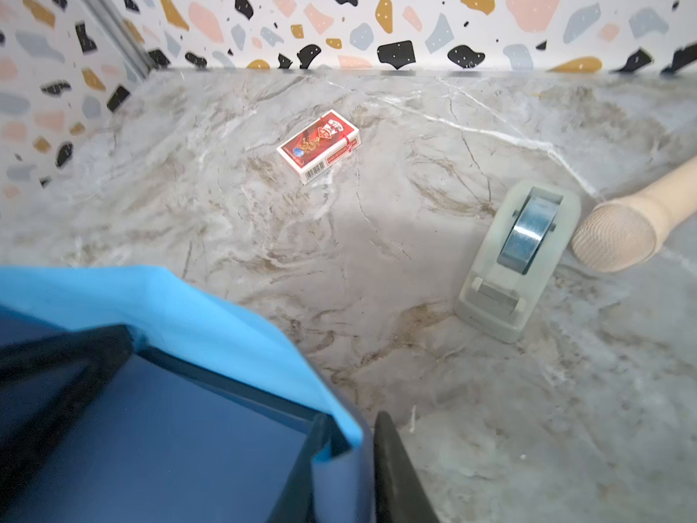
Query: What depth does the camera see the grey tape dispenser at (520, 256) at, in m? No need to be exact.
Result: 0.22 m
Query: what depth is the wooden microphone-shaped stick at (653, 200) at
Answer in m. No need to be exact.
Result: 0.22 m
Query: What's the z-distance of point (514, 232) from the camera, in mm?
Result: 216 mm
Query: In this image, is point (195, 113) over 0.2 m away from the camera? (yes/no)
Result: yes
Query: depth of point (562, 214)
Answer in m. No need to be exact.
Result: 0.22 m
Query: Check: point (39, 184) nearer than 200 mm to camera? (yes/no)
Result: no
